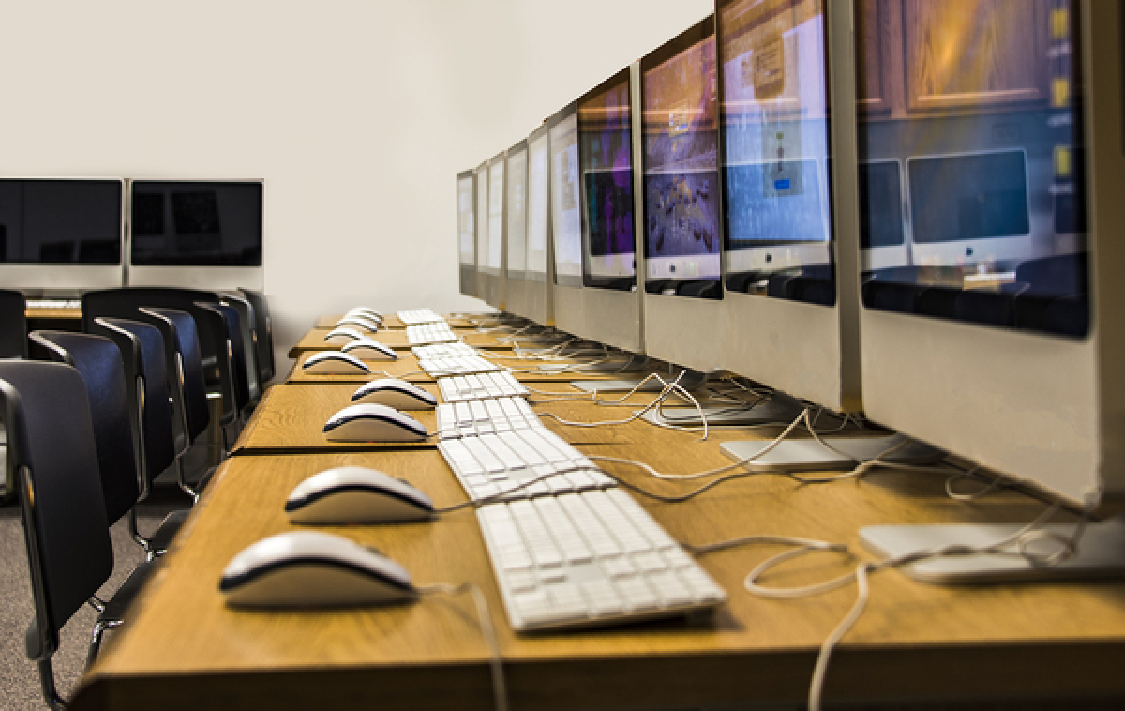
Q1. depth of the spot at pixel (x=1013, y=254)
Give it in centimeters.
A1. 84.1 centimeters or so.

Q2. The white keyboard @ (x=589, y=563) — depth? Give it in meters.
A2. 0.839 meters from the camera.

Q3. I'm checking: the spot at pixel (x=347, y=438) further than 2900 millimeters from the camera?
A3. No.

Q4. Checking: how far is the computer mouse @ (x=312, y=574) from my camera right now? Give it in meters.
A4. About 0.813 meters.

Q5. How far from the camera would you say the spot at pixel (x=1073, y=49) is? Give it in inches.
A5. Roughly 31.4 inches.

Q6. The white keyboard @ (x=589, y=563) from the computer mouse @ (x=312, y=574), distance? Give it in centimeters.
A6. Around 16.6 centimeters, point to point.

